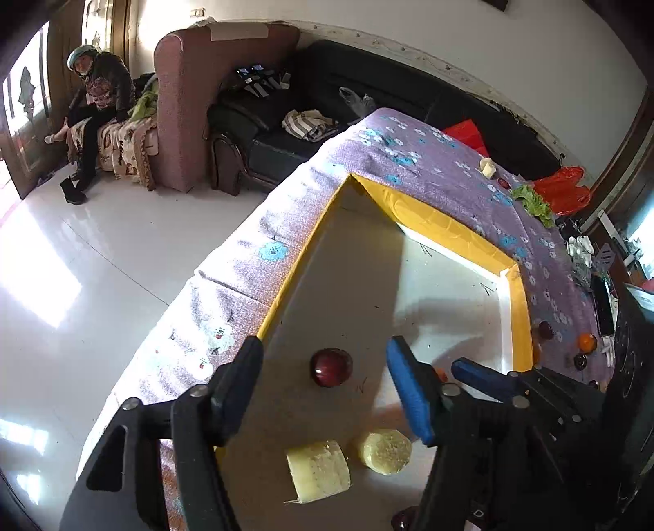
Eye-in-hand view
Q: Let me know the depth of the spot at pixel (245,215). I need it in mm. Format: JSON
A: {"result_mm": 1220}
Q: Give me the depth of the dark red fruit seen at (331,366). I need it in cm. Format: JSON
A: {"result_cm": 14}
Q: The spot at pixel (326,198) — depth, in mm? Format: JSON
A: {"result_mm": 256}
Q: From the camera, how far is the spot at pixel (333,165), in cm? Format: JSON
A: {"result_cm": 30}
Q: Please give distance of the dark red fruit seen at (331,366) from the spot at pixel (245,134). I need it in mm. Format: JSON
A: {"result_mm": 1139}
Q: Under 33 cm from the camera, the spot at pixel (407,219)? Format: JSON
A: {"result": true}
